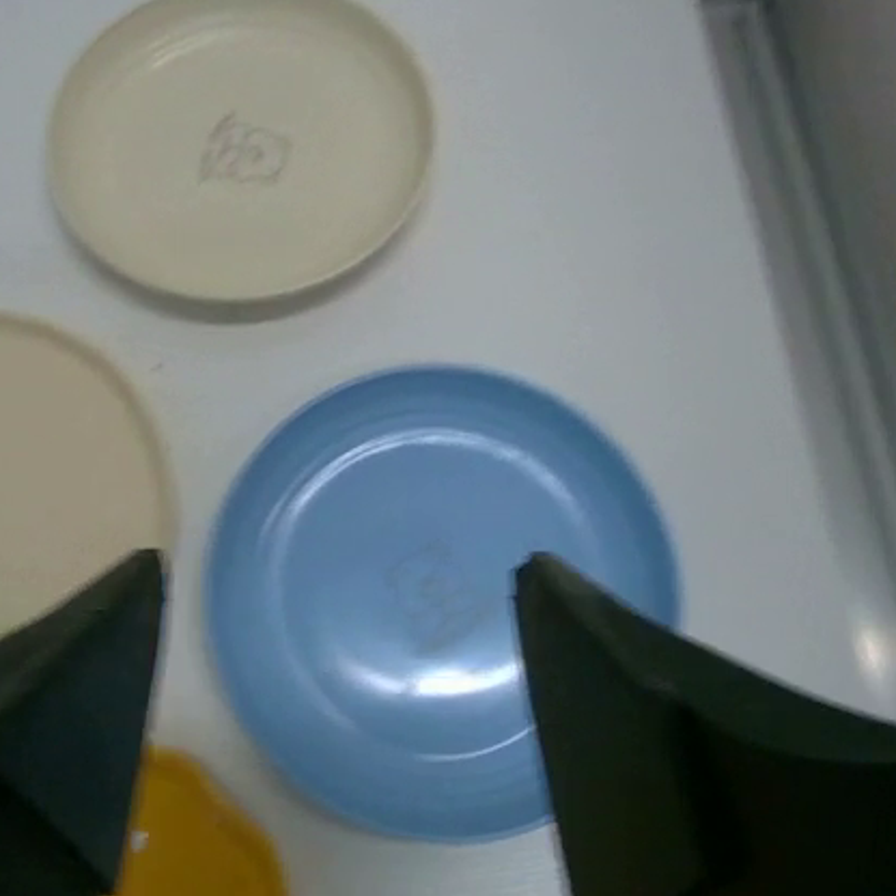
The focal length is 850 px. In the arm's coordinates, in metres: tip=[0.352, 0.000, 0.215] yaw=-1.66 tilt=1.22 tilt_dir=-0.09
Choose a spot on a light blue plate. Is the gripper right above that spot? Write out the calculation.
Light blue plate: pixel (378, 526)
Where the gripper would land: (350, 683)
Error right in the picture ≈ 0.013 m
Error up in the picture ≈ 0.068 m
Picture right, in the arm's axes = (cos(yaw), sin(yaw)) = (cos(-1.66), sin(-1.66)) = (-0.089, -0.996)
Picture up, in the arm's axes = (-sin(yaw), cos(yaw)) = (0.996, -0.089)
Move = error right × picture right + error up × picture up = 0.013 × (-0.089, -0.996) + 0.068 × (0.996, -0.089) = (0.067, -0.019) m
Target = tip + move = (0.352, 0.000) + (0.067, -0.019) = (0.419, -0.019) m
Distance to move = √(0.067² + (-0.019)²) = 0.070 m
Lined up (within 0.02 m)? 0.070 ≥ 0.02, so no
